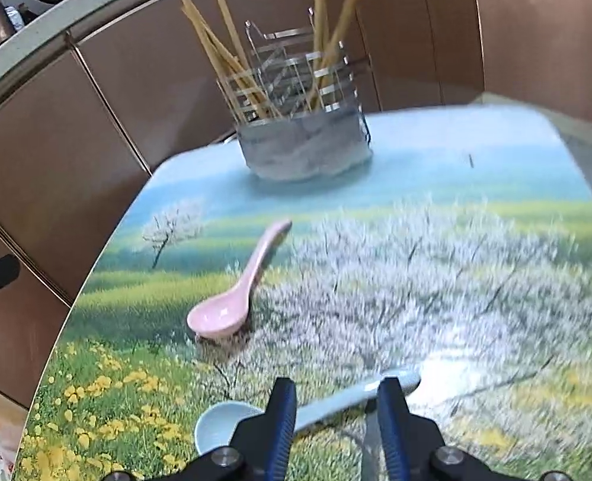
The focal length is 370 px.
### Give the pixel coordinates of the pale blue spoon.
x=319, y=413

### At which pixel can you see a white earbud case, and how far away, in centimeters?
White earbud case not visible.

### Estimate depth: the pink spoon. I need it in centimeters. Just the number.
29.7

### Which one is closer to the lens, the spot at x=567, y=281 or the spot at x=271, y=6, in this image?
spot at x=567, y=281

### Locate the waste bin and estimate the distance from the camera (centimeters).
Not in view.

